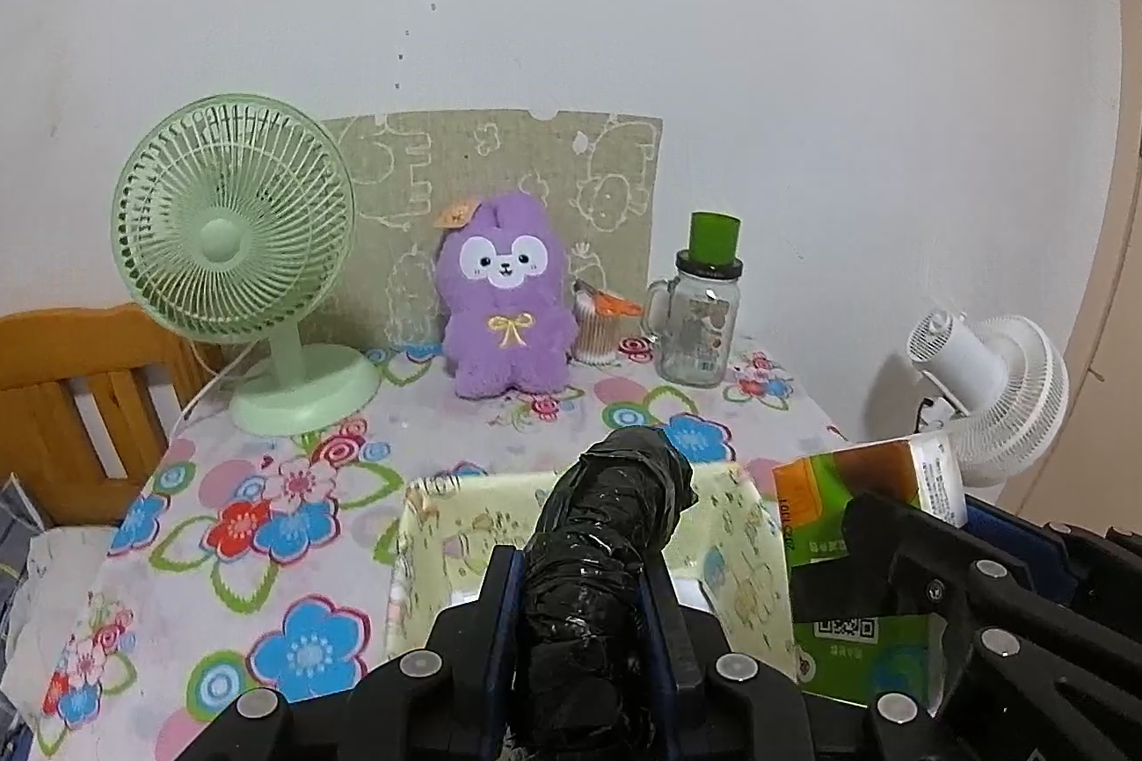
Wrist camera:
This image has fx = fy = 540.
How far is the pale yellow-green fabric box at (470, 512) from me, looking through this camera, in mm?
Around 296 millimeters.
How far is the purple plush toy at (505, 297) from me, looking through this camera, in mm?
Around 526 millimeters.
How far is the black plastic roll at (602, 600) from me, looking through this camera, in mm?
Around 95 millimeters.
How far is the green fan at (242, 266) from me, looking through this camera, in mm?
Around 351 millimeters.
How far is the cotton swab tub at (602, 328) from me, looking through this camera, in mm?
Around 601 millimeters.
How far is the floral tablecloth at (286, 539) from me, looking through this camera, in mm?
Around 369 millimeters.
